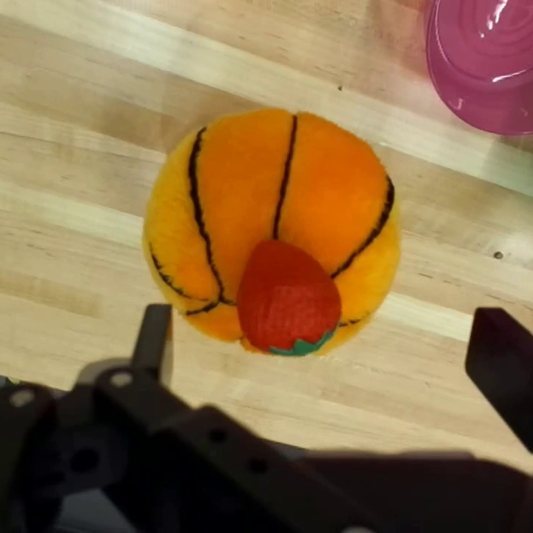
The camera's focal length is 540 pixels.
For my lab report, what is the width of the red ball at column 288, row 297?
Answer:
4.2 cm
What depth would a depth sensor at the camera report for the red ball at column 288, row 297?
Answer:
21.5 cm
